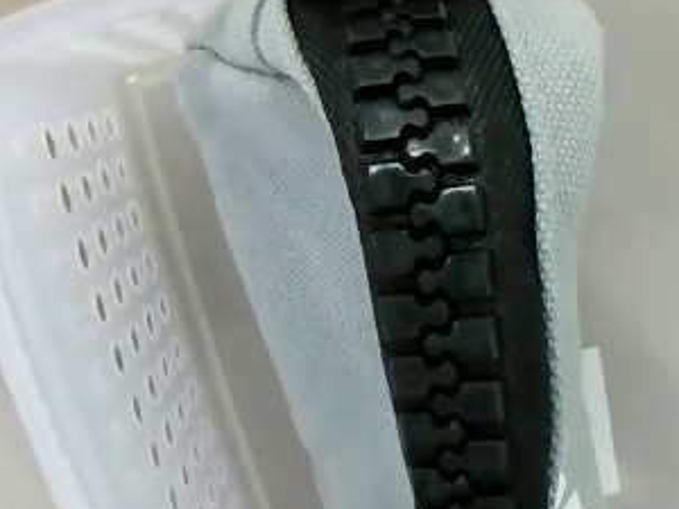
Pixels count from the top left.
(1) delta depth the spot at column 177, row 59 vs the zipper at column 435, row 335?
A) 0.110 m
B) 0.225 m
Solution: A) 0.110 m
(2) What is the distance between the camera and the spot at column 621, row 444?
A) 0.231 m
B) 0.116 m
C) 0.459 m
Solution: A) 0.231 m
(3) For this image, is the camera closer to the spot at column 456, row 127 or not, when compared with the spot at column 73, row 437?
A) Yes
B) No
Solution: A) Yes
